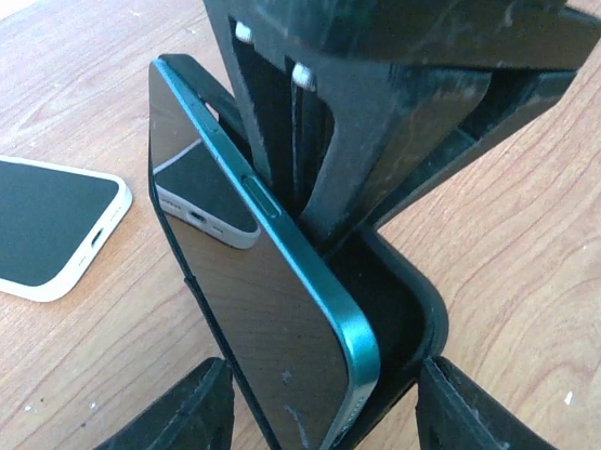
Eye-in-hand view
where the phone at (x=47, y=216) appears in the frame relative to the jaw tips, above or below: above
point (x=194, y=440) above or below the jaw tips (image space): below
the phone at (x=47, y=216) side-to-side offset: 147 millimeters left
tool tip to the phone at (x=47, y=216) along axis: 132 millimeters
